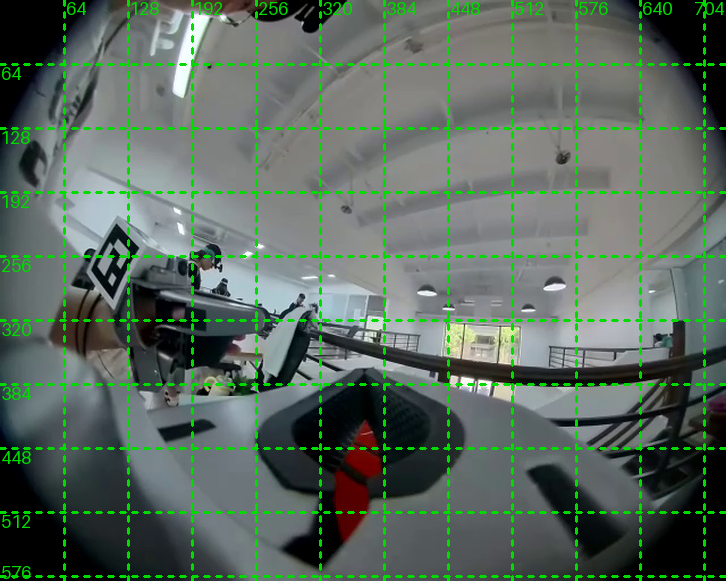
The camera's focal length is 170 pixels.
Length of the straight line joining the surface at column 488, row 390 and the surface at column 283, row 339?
8.6 metres.
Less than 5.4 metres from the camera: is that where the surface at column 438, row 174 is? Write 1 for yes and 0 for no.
1
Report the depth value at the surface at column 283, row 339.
1.0 metres.
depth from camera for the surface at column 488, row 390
5.7 metres.
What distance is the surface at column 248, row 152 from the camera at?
2.2 metres.
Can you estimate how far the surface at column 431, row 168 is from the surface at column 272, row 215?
3.0 metres.
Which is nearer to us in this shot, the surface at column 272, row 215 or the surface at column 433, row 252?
The surface at column 272, row 215.
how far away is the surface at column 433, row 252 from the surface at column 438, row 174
2.9 metres.
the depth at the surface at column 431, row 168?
2.5 metres.
